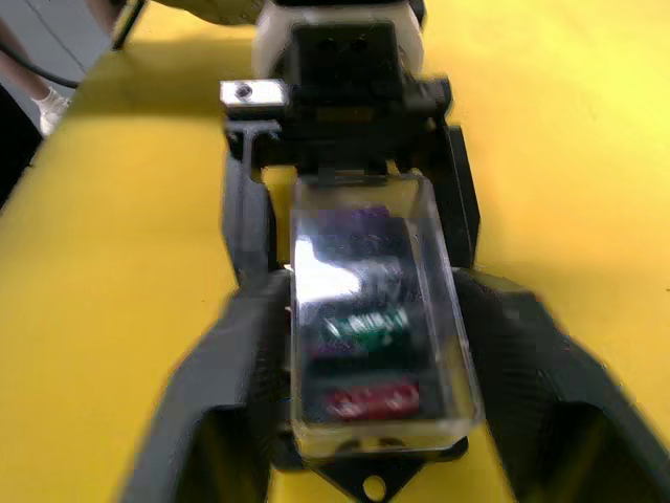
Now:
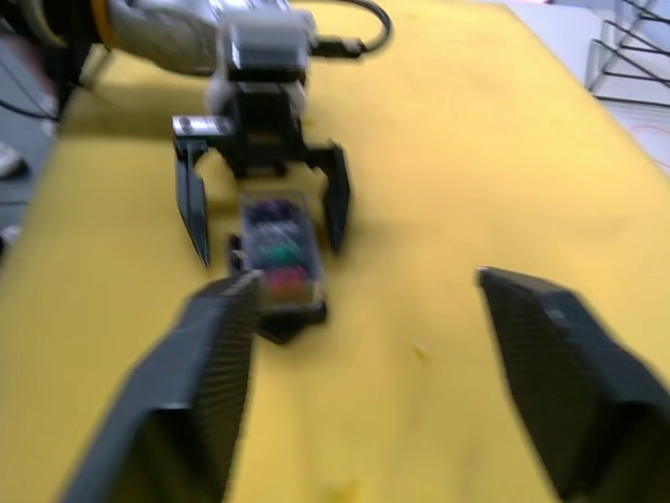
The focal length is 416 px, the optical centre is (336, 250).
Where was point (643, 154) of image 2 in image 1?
out of view
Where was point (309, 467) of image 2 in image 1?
out of view
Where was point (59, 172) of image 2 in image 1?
[57, 168]
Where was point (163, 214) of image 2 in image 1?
[191, 237]
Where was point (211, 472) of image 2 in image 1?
on the gripper
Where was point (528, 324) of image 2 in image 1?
on the gripper
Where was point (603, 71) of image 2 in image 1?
out of view
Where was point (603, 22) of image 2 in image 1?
out of view
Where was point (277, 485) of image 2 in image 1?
out of view
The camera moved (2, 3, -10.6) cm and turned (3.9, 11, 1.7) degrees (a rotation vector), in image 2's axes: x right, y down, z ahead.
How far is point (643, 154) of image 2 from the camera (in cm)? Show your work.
In image 1: out of view, so can't triangulate
Depth: about 37.2 cm
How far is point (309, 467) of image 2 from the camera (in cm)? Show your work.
In image 1: out of view, so can't triangulate
Depth: about 17.4 cm
